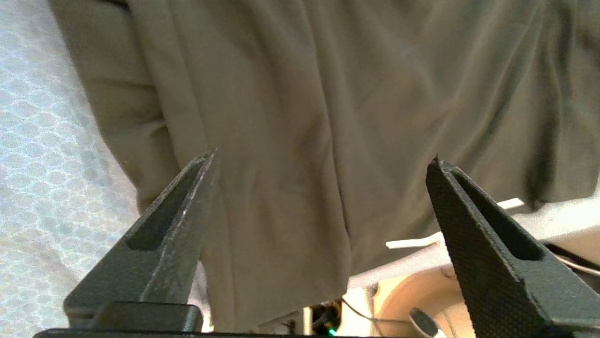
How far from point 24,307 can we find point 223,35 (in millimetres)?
179

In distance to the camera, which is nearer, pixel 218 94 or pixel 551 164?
pixel 218 94

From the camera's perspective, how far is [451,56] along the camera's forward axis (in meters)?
0.20

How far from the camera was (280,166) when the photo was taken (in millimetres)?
183

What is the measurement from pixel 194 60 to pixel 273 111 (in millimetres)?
48

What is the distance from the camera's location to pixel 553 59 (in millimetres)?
247

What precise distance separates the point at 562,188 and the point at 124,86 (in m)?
0.38

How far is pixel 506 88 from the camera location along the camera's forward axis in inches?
9.27

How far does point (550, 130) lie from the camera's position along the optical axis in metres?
0.27

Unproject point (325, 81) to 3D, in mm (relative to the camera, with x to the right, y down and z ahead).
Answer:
(14, -52, 176)

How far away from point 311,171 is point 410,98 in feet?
0.27

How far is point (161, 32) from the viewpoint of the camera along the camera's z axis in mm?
134

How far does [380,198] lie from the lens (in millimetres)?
217

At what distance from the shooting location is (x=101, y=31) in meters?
0.13

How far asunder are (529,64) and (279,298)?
0.854 feet

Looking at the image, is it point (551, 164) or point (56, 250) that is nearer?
point (56, 250)

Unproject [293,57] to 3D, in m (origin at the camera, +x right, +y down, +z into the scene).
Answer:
(-0.003, -0.059, 0.155)

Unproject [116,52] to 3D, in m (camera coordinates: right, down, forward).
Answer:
(-0.080, -0.052, 0.131)

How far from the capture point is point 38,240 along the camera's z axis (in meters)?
0.15

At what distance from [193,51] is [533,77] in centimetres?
26.4
